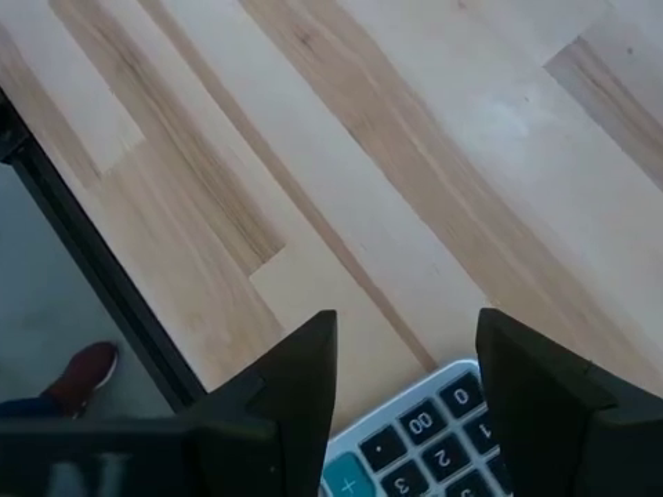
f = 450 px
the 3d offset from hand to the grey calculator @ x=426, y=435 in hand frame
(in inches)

right: 0.7 inches, then down: 3.5 inches, then forward: 2.3 inches

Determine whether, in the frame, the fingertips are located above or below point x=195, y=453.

above

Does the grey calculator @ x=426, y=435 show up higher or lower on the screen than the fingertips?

lower

